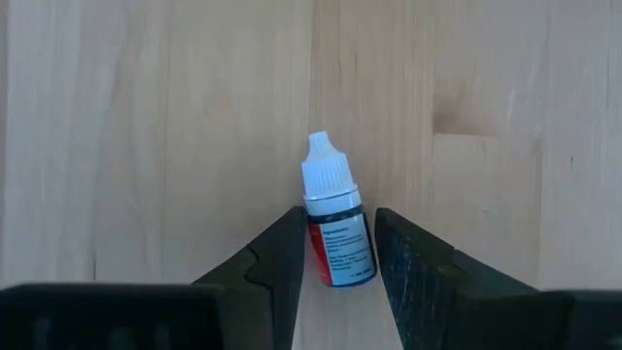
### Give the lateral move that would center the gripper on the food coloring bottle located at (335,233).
From here, 0.1 inches left.

